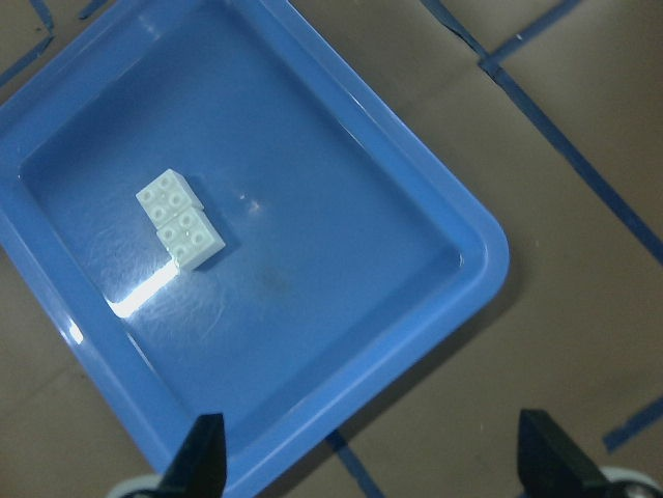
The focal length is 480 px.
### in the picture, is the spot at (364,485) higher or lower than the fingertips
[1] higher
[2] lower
[2]

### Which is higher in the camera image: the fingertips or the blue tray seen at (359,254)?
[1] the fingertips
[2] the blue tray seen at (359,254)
[2]

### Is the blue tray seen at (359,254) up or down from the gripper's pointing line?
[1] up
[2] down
[1]

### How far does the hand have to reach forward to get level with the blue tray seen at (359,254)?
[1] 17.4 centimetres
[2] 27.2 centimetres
[1]

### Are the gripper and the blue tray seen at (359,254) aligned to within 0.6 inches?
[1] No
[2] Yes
[1]

